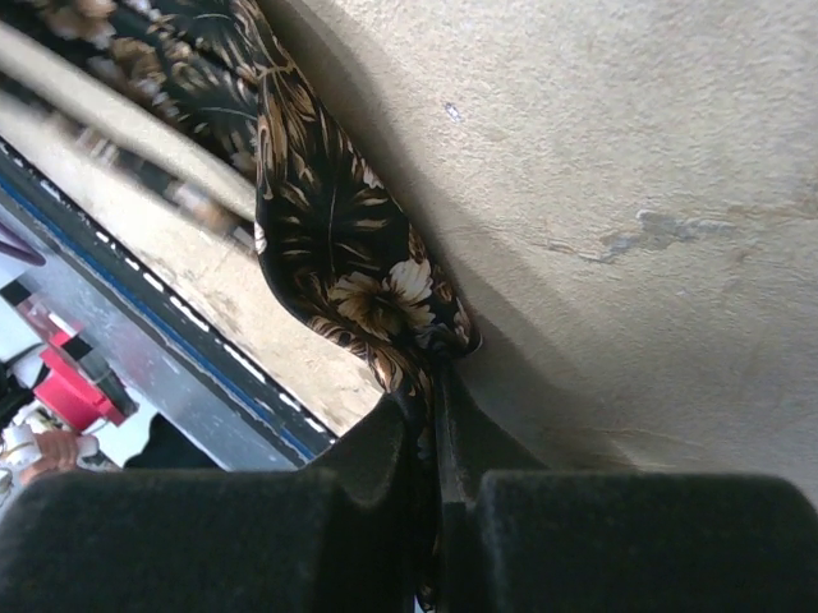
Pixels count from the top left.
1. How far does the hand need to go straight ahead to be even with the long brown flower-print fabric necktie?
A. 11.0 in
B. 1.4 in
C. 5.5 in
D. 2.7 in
B
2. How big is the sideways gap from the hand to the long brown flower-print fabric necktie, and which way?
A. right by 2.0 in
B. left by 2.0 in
B
